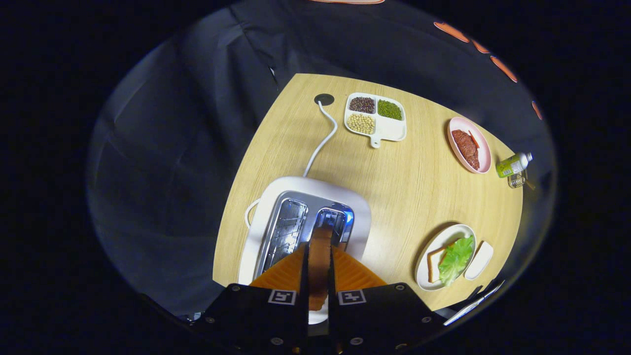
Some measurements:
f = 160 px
Looking at the plate @ (424,284) and the point at (316,266), the one further back is the plate @ (424,284).
The table @ (409,182) lies at a distance from the toaster @ (276,207) of about 292 millimeters.
Along the camera's viewing axis, the table @ (409,182) is 323 millimeters out.
The plate @ (424,284) lies at a distance from the point at (373,157) of about 374 millimeters.
